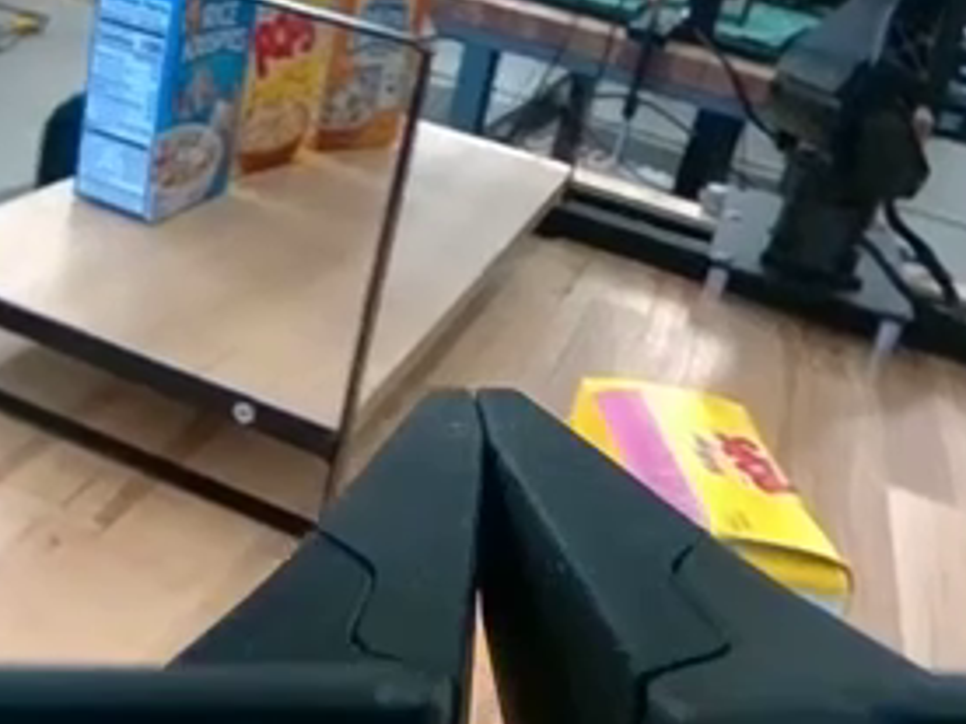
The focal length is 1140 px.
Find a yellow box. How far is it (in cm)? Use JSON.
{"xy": [680, 435], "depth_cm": 25.3}
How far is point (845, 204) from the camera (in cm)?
70.0
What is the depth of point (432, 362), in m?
0.546
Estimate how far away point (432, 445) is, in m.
0.090
